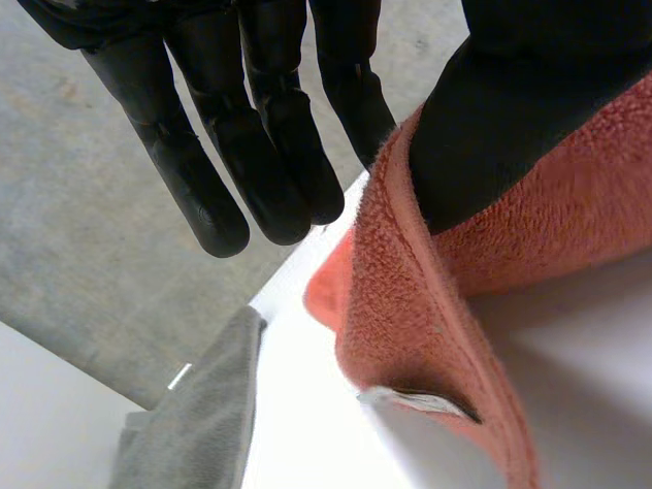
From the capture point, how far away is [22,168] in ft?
1.89

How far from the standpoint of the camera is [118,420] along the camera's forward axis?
581mm

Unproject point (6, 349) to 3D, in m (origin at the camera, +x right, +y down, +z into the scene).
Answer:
(-0.439, 0.144, 0.553)

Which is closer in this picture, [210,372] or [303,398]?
[303,398]

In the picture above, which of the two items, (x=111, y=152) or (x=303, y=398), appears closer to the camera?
(x=303, y=398)

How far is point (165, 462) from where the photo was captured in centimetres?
35.3

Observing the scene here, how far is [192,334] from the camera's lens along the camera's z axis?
2.208 feet

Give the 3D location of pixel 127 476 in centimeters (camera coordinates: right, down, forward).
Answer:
(-18.9, 22.1, 38.1)

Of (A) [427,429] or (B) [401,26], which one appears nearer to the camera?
(A) [427,429]

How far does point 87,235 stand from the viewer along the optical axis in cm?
61.0

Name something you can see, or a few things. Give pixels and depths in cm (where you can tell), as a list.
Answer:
- grey cloth (204, 421): 37.4 cm
- towel (410, 308)

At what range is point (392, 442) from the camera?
22.7cm

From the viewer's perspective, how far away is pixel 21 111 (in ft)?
1.86

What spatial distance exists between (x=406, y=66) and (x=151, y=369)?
67.6cm

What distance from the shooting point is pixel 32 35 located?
55.8 centimetres

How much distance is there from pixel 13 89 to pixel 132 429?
487 millimetres

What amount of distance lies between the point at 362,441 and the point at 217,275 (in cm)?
47.6

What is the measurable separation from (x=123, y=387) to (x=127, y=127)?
16.20 inches
